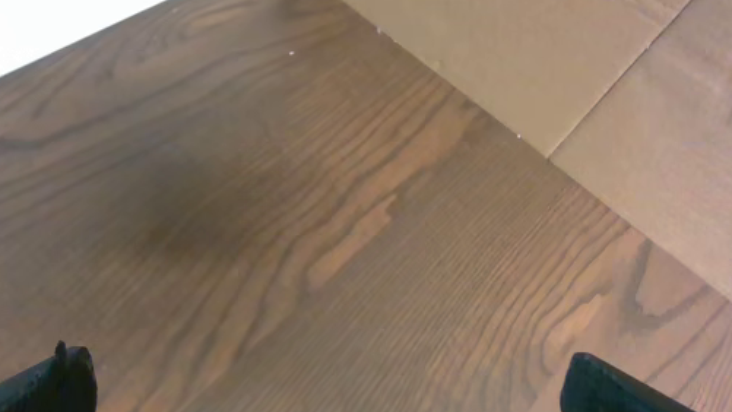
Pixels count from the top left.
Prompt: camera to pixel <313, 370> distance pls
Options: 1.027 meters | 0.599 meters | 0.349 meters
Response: 0.349 meters

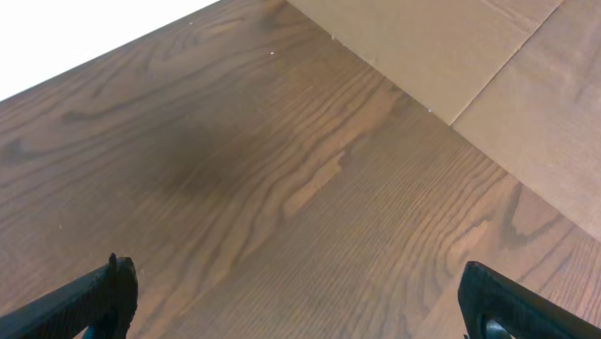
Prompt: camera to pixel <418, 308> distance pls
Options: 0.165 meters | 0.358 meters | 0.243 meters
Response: 0.358 meters

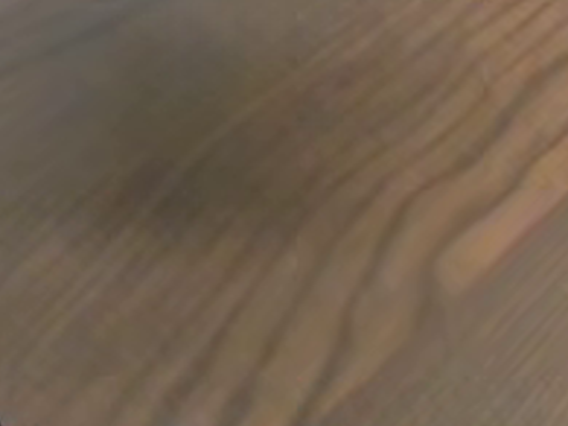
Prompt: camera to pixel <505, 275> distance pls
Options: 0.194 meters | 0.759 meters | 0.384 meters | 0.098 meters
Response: 0.384 meters

